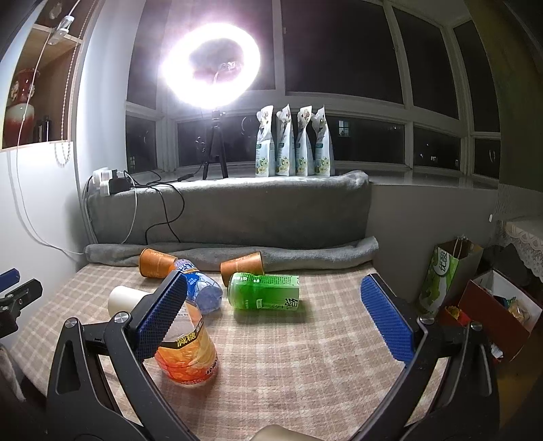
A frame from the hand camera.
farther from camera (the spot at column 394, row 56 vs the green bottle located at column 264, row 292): The spot at column 394, row 56.
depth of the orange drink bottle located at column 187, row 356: 178 mm.
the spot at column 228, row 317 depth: 328 mm.
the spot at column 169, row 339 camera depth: 168 mm.
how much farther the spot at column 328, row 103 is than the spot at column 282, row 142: 484 mm.
